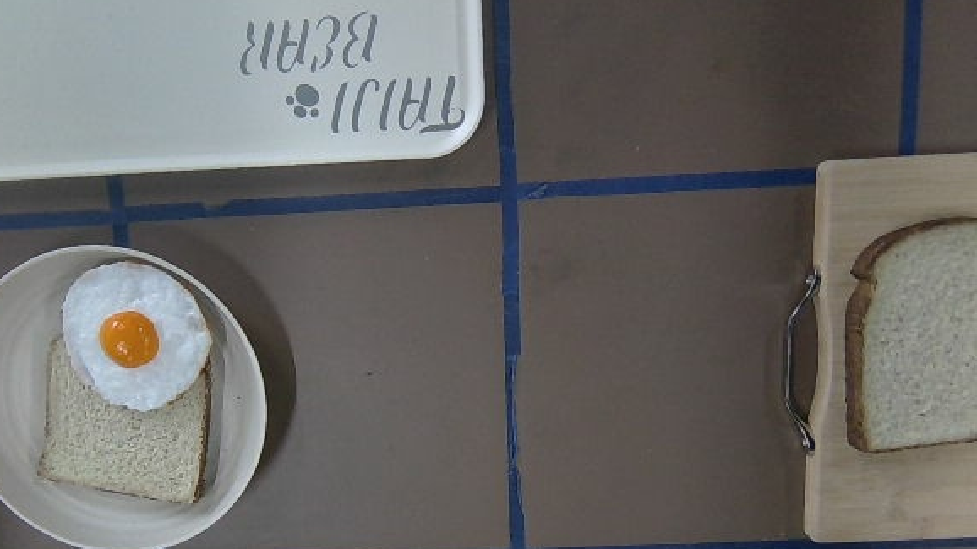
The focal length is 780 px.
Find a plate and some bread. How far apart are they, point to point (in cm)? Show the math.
Plate: pixel (14, 325), depth ≈ 50.2 cm
Bread: pixel (103, 445), depth ≈ 50.6 cm
Offset across the image ≈ 9.6 cm
Depth offset = 50.6 - 50.2 = 0.4 cm
Total distance = √(offset across the image² + depth offset²) = √(9.6² + 0.4²) = 9.6 cm
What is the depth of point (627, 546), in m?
0.522
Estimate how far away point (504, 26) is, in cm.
46.2
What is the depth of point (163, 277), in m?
0.477
